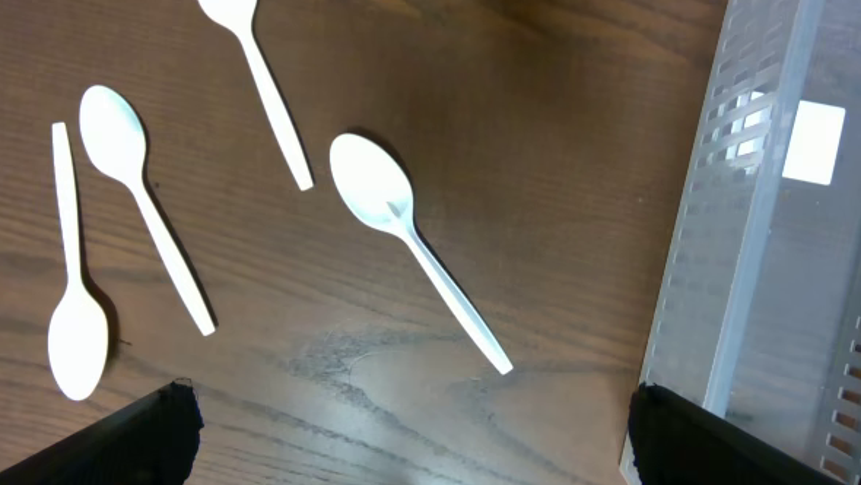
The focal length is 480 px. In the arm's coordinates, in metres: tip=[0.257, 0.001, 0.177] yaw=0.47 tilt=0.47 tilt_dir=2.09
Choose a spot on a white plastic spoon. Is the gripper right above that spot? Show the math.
White plastic spoon: at (235, 15)
Going straight down, the gripper lands at: (416, 302)
Error right in the picture ≈ -0.110 m
Error up in the picture ≈ 0.172 m
Picture right, in the arm's axes = (cos(yaw), sin(yaw)) = (cos(0.47), sin(0.47)) = (0.892, 0.453)
Picture up, in the arm's axes = (-sin(yaw), cos(yaw)) = (-0.453, 0.892)
Move = error right * picture right + error up * picture up = -0.110 * (0.892, 0.453) + 0.172 * (-0.453, 0.892) = (-0.176, 0.104) m
Target = tip + move = (0.257, 0.001) + (-0.176, 0.104) = (0.081, 0.105) m
Distance to move = sqrt((-0.176)^2 + 0.104^2) = 0.204 m
Lined up (within 0.02 m)? 0.204 >= 0.02, so no
